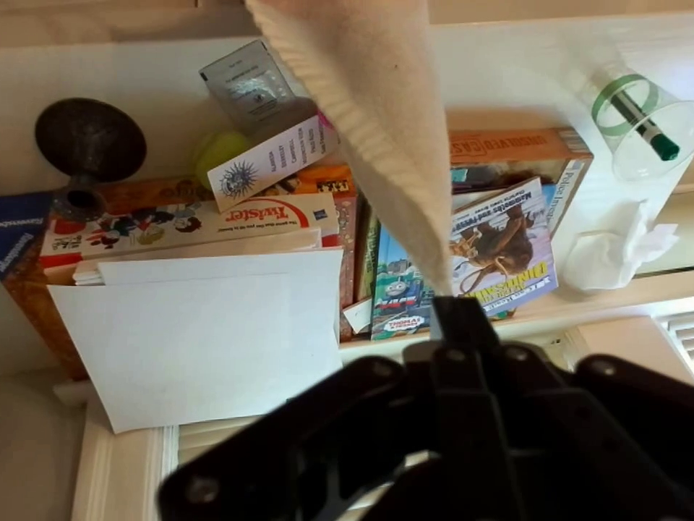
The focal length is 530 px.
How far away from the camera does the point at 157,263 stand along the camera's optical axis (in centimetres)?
47.5

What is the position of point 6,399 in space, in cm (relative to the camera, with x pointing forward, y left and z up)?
(71.6, 45.0, -18.5)

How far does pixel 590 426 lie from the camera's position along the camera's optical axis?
0.304ft

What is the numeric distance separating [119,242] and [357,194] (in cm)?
23.3

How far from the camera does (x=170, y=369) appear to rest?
0.60m

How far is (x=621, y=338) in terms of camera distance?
774 mm

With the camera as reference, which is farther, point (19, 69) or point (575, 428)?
point (19, 69)

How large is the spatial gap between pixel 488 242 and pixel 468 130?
0.434 ft

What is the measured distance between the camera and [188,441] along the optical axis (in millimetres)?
688

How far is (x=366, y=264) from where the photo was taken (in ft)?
2.02

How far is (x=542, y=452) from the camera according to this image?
98mm

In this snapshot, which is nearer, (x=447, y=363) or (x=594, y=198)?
(x=447, y=363)

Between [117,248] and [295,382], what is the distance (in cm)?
28.2

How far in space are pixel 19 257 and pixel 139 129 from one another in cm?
17.4

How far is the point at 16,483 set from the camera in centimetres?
65.0

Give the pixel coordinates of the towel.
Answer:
(389, 123)

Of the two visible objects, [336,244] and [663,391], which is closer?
[663,391]

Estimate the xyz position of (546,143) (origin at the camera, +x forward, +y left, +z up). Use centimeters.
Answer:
(56.8, -21.6, 12.6)
